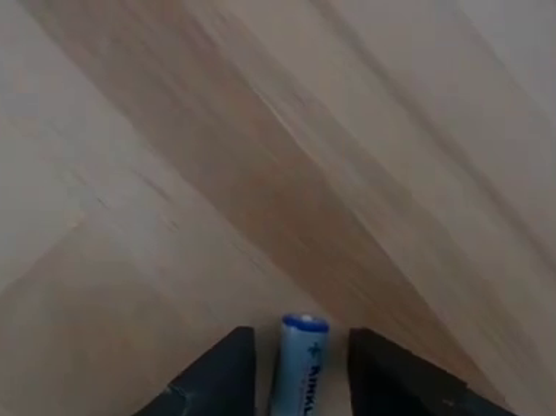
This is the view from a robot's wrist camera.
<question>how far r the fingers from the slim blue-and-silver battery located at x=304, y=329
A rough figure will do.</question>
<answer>9 mm</answer>
